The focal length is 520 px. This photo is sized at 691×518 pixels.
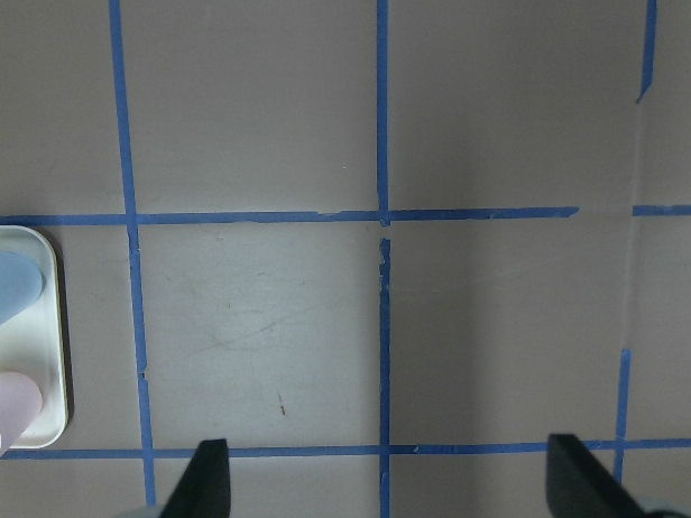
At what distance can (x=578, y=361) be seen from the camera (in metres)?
0.519

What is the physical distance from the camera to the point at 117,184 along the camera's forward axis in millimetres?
487

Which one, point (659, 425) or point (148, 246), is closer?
point (148, 246)

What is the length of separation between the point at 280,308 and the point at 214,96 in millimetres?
208

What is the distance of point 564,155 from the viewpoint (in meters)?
0.489

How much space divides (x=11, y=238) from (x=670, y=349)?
0.649m

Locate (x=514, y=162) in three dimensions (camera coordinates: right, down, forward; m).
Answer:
(0.159, -0.091, 0.489)

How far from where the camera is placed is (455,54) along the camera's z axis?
1.557 feet

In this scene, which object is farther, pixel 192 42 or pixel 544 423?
pixel 544 423

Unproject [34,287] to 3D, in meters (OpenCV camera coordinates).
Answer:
(-0.288, 0.026, 0.480)

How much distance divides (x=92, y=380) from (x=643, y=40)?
61.5 centimetres

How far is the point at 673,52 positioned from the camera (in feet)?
1.566

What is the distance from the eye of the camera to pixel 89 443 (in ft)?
1.723

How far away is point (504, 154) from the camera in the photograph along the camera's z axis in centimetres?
48.8

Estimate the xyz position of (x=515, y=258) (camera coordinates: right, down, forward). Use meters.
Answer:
(0.164, -0.001, 0.503)

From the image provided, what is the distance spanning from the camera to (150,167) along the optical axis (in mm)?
486

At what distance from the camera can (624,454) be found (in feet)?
1.754

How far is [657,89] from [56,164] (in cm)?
56.3

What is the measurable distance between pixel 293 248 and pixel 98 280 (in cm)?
19.1

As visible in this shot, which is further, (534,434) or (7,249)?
(534,434)

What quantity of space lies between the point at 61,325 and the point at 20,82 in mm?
230
